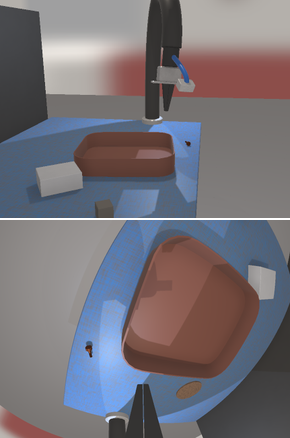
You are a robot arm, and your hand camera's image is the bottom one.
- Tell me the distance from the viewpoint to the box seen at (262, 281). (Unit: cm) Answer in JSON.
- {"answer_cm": 18.7}
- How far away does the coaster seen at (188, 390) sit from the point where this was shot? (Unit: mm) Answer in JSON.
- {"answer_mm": 358}
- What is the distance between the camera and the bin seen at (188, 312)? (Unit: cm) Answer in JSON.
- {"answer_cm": 23.8}
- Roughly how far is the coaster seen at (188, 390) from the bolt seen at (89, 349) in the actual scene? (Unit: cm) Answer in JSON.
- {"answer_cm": 32.8}
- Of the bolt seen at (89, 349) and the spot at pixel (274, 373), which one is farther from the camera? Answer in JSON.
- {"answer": "spot at pixel (274, 373)"}
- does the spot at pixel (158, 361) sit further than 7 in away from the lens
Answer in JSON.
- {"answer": true}
